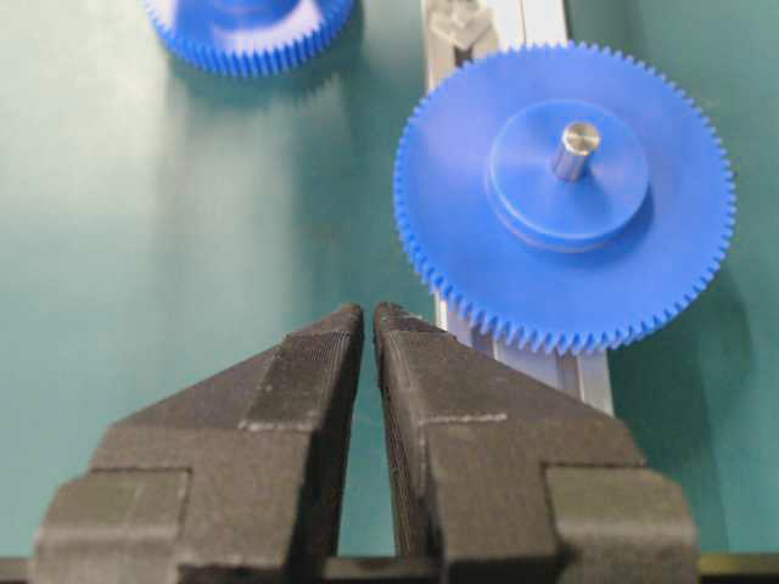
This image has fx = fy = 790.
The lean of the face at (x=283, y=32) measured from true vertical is 86 deg.
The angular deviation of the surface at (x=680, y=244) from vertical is 88 deg.
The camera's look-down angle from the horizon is 68 deg.
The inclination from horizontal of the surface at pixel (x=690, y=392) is 0 deg.
